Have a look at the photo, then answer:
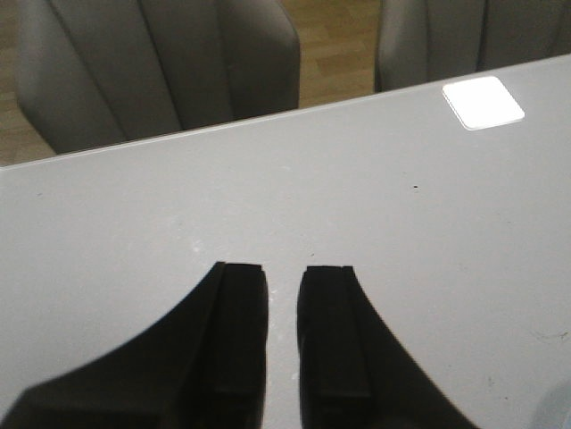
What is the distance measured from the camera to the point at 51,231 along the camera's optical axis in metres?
0.56

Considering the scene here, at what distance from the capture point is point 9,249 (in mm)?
550

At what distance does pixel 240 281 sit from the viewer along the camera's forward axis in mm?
107

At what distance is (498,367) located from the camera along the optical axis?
0.42m

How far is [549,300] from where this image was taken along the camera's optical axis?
0.46 meters

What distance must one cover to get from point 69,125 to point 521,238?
0.73 metres

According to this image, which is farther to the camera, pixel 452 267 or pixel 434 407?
pixel 452 267

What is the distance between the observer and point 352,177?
0.58 meters

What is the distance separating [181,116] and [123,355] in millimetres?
918

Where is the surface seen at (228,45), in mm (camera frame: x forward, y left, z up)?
(841, 110, 286)

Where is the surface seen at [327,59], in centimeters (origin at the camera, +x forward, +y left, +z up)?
(216.0, -20.5, 66.5)

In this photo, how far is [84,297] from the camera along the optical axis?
500 millimetres

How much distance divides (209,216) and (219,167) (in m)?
0.08

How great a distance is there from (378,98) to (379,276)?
304 mm

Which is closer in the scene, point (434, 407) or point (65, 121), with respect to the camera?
point (434, 407)

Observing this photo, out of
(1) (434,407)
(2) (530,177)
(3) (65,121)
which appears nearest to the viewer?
(1) (434,407)

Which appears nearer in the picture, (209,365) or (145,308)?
(209,365)

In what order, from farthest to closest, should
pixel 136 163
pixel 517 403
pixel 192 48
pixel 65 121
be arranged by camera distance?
pixel 192 48 → pixel 65 121 → pixel 136 163 → pixel 517 403

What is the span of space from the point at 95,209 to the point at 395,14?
1.846 feet

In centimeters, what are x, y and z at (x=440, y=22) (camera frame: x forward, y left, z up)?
(79.8, -27.9, 31.0)

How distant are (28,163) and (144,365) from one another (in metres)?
0.68

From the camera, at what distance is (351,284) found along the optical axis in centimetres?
10.6

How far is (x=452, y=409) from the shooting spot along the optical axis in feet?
0.22
